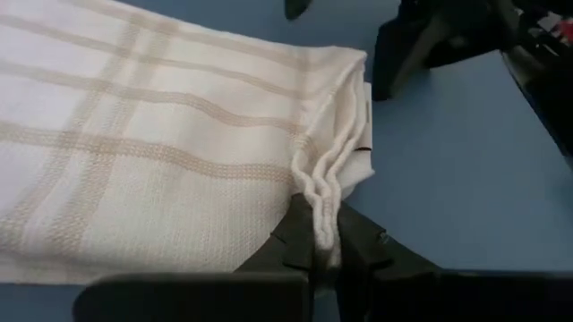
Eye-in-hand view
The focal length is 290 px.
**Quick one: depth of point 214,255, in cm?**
10.1 cm

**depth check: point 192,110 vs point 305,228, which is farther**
point 192,110

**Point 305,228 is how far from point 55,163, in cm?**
9.9 cm

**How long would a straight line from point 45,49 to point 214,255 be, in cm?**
12.7 cm

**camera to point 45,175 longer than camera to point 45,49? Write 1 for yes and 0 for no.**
0

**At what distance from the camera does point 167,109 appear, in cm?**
13.0 cm

